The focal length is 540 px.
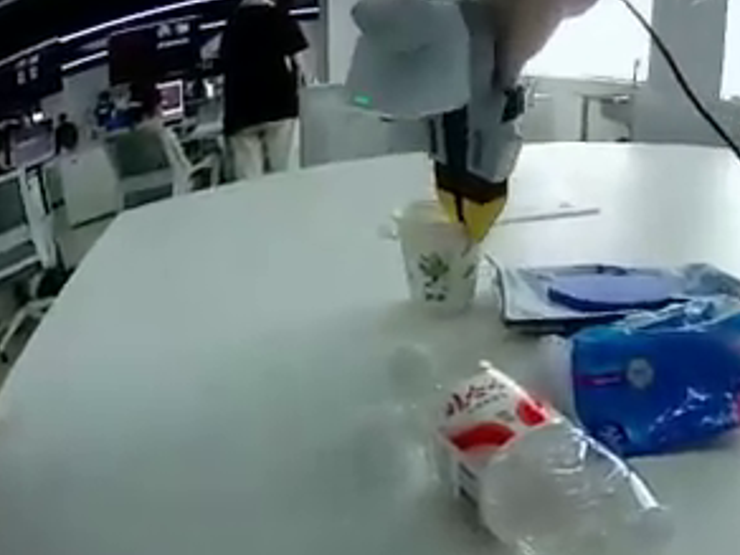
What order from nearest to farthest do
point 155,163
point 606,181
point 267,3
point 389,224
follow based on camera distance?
point 389,224, point 606,181, point 267,3, point 155,163

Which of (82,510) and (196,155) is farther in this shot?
(196,155)

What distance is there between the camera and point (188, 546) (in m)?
0.239

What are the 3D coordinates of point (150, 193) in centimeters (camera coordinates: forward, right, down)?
(279.6, -123.5, -50.8)

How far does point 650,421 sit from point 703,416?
33 mm

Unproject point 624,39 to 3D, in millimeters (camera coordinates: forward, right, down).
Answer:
(3164, 1586, -1748)

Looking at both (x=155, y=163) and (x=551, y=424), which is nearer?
(x=551, y=424)

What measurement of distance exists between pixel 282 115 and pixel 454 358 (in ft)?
8.380

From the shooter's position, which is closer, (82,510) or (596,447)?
(596,447)

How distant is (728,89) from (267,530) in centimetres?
315.3

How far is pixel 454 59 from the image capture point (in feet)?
0.906

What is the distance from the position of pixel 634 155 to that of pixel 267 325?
1.037 meters

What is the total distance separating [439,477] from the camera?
25.6 cm

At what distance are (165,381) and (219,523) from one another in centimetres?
17.3

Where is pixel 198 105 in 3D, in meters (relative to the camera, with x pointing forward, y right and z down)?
(3.484, -1.235, -1.222)

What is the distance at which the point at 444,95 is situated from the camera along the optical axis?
0.287 metres

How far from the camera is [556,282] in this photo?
17.46 inches

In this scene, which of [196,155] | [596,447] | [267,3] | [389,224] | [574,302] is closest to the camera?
[596,447]

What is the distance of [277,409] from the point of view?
13.44 inches

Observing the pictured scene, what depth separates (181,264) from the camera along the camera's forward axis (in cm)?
66.2

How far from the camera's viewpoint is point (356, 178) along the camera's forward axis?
3.277 ft

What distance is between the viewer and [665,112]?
277.7 centimetres

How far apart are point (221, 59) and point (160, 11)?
3.603 metres
